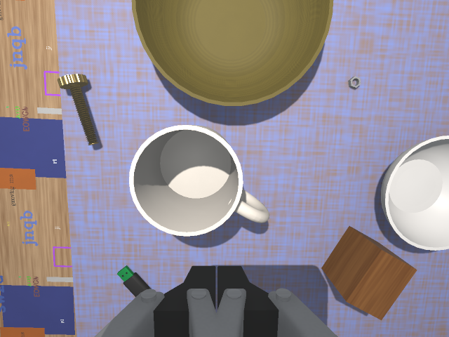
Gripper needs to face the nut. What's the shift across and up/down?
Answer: 13.7 centimeters to the right; 9.5 centimeters up
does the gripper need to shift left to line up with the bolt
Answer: yes
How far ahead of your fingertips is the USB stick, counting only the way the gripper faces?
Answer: 16.5 centimeters
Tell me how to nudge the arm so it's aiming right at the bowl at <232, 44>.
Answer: 1.5 centimeters to the right; 12.6 centimeters up
